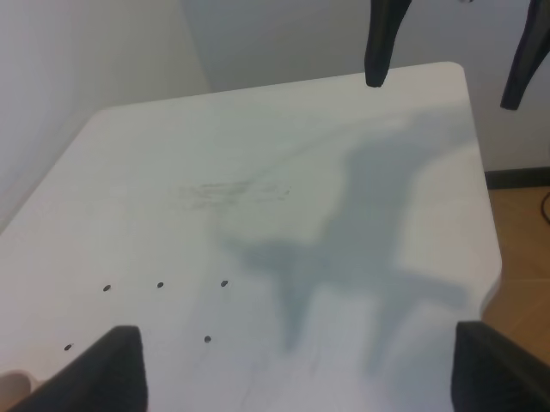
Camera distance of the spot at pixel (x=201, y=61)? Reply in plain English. Its depth is about 1117 millimetres.
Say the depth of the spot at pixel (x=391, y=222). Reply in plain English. Close to 498 millimetres.
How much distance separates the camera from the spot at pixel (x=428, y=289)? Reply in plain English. The depth is 434 millimetres.
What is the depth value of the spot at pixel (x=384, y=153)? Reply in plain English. About 579 millimetres.
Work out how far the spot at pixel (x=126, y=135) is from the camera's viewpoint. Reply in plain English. It's 744 millimetres away.
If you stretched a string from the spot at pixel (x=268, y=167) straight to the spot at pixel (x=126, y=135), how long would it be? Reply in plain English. Close to 250 millimetres.
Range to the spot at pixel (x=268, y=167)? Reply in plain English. Close to 611 millimetres.
